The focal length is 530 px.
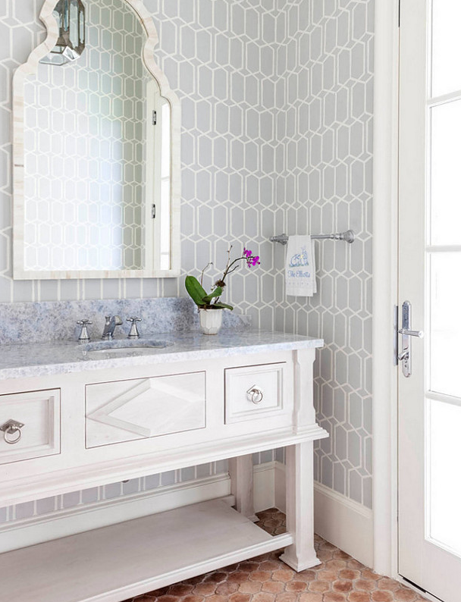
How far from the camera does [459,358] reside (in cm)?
167

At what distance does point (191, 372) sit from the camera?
5.49 feet

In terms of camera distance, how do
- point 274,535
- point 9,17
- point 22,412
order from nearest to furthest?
1. point 22,412
2. point 9,17
3. point 274,535

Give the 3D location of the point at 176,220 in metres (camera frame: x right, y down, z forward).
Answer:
(-0.22, -0.33, 2.14)

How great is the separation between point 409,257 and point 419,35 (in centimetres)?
73

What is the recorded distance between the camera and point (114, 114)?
1.99 meters

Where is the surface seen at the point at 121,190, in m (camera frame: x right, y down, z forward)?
(-0.42, -0.42, 2.02)

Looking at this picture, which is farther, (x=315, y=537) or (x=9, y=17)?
(x=315, y=537)

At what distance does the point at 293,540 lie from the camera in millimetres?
1963

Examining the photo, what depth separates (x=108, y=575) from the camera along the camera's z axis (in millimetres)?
1707

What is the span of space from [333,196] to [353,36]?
1.96 ft

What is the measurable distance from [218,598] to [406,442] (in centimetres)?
83

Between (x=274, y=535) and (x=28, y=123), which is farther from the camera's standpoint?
(x=274, y=535)

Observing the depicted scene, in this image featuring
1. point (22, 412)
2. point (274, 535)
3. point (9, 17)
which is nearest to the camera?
point (22, 412)

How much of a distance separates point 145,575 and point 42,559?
378 mm

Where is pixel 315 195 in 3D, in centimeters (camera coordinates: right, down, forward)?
(35, -44, 222)

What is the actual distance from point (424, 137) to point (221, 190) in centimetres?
87

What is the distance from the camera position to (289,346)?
184cm

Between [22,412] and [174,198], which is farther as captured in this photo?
[174,198]

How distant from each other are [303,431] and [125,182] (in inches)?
45.1

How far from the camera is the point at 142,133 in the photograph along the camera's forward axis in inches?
81.0

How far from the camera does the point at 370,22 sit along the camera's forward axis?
6.27 feet

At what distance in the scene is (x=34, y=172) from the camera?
186 cm
